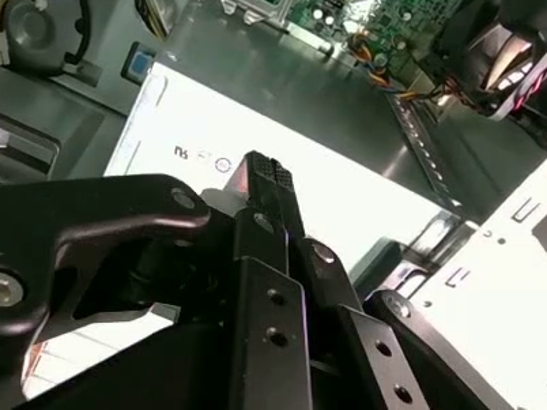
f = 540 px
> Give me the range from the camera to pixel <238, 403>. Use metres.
0.067 metres.
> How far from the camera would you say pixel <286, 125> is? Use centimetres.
20.8 centimetres.
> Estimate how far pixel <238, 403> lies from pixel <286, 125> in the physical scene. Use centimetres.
15.2 centimetres.
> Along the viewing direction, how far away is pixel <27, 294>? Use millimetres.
69 millimetres.
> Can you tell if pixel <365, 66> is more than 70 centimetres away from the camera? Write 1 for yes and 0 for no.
0
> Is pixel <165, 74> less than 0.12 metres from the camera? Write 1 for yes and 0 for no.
0
